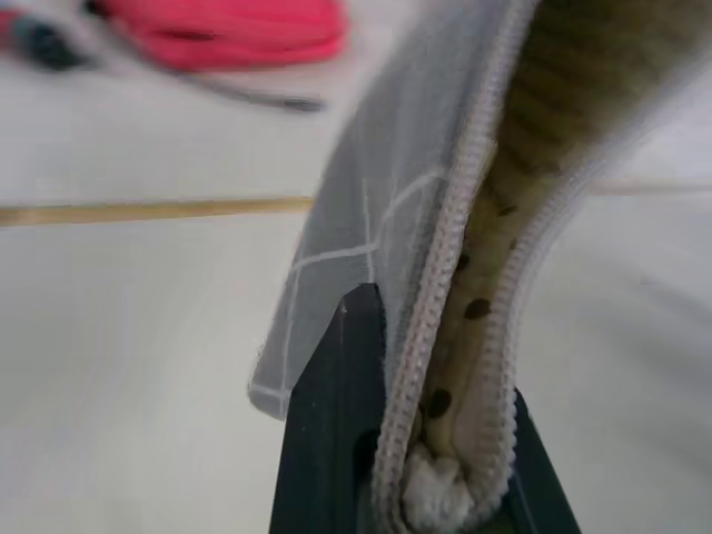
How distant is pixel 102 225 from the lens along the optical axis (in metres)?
0.249

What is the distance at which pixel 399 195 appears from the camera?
0.272 feet

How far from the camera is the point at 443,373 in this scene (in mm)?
64

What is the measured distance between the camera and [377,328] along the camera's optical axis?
7.3 cm

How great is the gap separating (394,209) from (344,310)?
23mm

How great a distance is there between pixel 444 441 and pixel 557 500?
1.6 cm

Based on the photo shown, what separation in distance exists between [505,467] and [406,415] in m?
0.015

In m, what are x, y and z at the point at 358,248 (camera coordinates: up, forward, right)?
(0.005, 0.119, 0.001)

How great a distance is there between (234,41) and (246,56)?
0.014 m

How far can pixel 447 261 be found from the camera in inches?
2.51

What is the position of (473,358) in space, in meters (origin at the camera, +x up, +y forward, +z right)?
(-0.013, 0.063, 0.017)

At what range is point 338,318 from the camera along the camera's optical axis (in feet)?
0.247

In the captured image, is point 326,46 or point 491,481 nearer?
point 491,481

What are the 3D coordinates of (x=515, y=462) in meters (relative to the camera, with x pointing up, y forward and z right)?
(-0.026, 0.058, 0.021)

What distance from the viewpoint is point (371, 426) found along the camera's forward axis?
60 mm

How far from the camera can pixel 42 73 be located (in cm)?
32.1

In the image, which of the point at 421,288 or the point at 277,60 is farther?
the point at 277,60

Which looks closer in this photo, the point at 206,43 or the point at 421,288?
the point at 421,288

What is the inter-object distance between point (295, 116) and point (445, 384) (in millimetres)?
322

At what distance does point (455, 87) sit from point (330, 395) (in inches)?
2.19

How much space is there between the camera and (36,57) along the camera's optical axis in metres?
0.331
